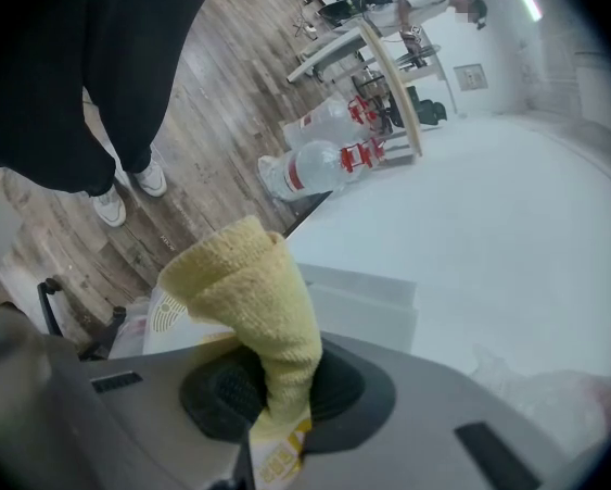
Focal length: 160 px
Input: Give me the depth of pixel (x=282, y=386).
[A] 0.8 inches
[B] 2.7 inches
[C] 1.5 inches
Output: [B] 2.7 inches
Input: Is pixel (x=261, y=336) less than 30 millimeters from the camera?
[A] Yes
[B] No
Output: [B] No
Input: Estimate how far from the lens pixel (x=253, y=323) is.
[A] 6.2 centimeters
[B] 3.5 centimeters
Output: [A] 6.2 centimeters
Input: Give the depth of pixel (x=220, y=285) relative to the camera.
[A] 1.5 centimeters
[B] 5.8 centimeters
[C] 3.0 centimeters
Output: [B] 5.8 centimeters
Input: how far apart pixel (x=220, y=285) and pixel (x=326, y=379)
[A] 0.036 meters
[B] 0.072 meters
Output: [B] 0.072 meters
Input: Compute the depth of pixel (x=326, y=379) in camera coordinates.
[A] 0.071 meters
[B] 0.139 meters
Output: [A] 0.071 meters
